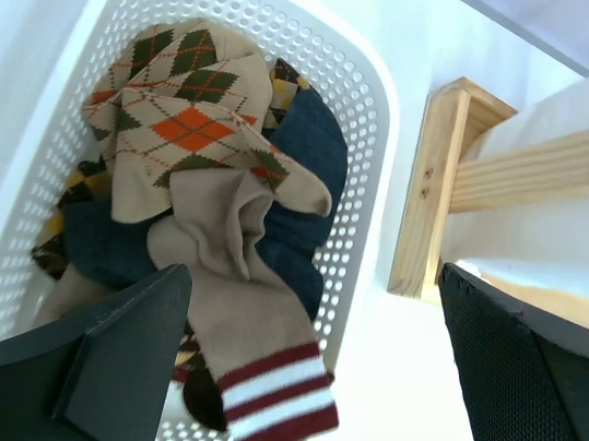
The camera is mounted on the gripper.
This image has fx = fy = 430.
Depth estimate for the point at x=458, y=25, please. No need to be exact. Use a full sentence.
From the viewpoint of this photo, the point at x=458, y=25 is 52 centimeters away.
For the point at x=363, y=16 and the point at x=94, y=115, whose distance to the camera is larger? Use a full sentence.
Between the point at x=94, y=115 and the point at x=363, y=16, the one that lies farther from the camera is the point at x=363, y=16.
What depth does the camera see the point at x=451, y=33 at? No need to be exact. Use a full sentence.
The z-distance from the camera to the point at x=451, y=33 is 51 centimeters.
How far does the point at x=311, y=331 lie from the point of view of this shot? No need to be exact. Use a full sentence.
The camera is separated from the point at x=311, y=331 by 29 centimeters.
Quick one: depth of the point at x=173, y=3? No need to be exact. Use a full sentence.
The estimated depth of the point at x=173, y=3 from the camera is 33 centimeters.
Quick one: depth of the point at x=157, y=156? No need to be exact. Use a full sentence.
The point at x=157, y=156 lies at roughly 30 centimeters from the camera.
Distance, the point at x=157, y=156 to the point at x=363, y=16? No need to be exact. Use a full sentence.
Taking depth into account, the point at x=157, y=156 and the point at x=363, y=16 are 29 centimeters apart.
Between the point at x=311, y=331 and the point at x=173, y=3, what's the distance? No need to be exact. Use a full sentence.
The Euclidean distance from the point at x=311, y=331 to the point at x=173, y=3 measures 27 centimeters.
